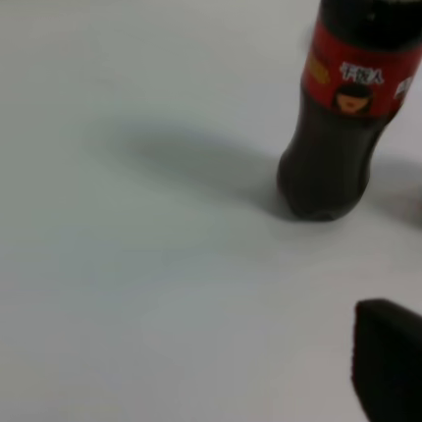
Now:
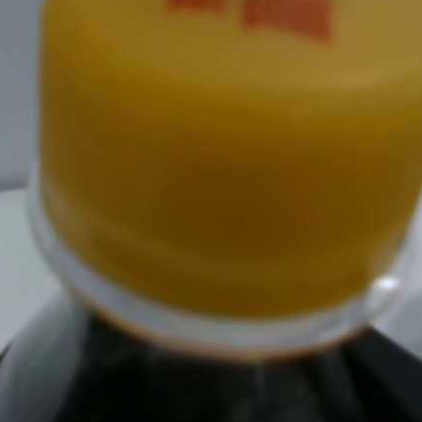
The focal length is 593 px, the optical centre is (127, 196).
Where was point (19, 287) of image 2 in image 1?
[298, 46]
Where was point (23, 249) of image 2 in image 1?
[297, 28]
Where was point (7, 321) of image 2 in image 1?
[293, 61]
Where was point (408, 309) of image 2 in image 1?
out of view
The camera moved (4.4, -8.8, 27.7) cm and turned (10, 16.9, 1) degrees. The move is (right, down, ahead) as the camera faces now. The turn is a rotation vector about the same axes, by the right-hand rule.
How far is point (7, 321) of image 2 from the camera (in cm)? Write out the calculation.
In image 1: (293, 61)
Lens distortion: small
Corrected for the turn = (293, 61) rotated by (-10, -16.9, -1) degrees = (110, 169)
Shift in y = 169 - 321 = -152 px
Pixels from centre = 169 - 196 = -27 px
Depth = (focal length * move down - pixels from centre * move ahead) / shift = (593 * (-8.8) - (-27) * 27.7) / (-152) = (-5218.4 - (-747.9)) / (-152) = -4470.5 / (-152) = 29.4 cm
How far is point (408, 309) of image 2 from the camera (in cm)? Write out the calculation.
In image 1: out of view, so can't triangulate
Depth by eye ~ 35.3 cm
